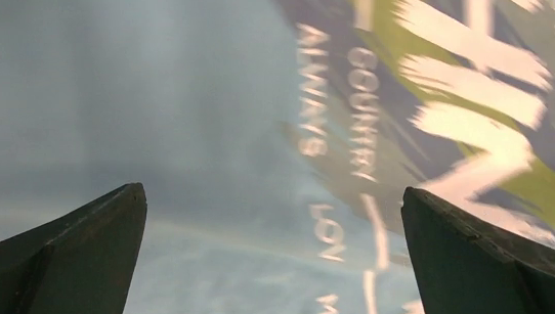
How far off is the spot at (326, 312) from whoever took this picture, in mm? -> approx. 254 mm
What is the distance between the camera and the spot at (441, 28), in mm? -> approx. 258 mm
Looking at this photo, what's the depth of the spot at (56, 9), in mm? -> approx. 182 mm
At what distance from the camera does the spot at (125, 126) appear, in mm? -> approx. 199 mm
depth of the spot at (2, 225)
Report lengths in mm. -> approx. 185 mm
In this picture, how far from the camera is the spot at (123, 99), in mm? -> approx. 197 mm
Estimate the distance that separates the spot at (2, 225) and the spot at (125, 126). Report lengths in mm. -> approx. 64 mm
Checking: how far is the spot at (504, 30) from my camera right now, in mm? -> approx. 276 mm
